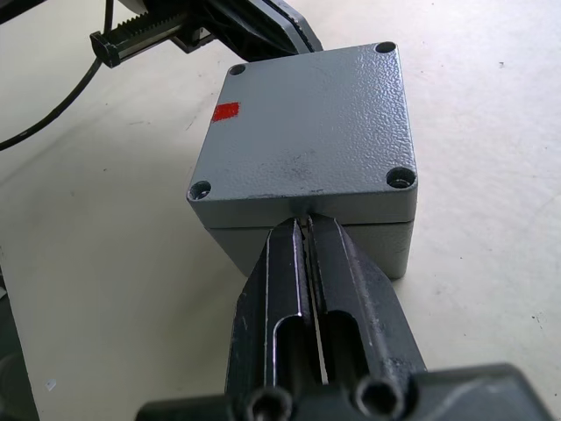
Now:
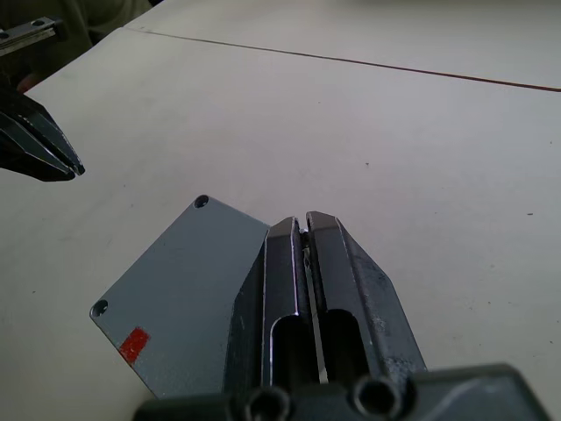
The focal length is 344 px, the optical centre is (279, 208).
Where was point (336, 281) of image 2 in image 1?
on the gripper
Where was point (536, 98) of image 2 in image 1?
out of view
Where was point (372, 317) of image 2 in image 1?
on the gripper
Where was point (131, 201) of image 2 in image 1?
hidden
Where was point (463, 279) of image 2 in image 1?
out of view
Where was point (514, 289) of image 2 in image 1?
out of view
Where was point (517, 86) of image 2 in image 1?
out of view
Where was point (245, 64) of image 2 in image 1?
out of view
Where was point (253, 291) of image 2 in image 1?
on the gripper
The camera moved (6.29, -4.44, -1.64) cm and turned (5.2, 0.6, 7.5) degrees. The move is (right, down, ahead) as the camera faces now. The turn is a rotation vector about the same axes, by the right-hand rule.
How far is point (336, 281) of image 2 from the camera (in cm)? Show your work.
Same point in image 1: it moves with the camera, so can't triangulate
Depth: about 6.8 cm
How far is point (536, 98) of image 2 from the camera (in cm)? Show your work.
Same point in image 1: out of view, so can't triangulate
Depth: about 21.8 cm
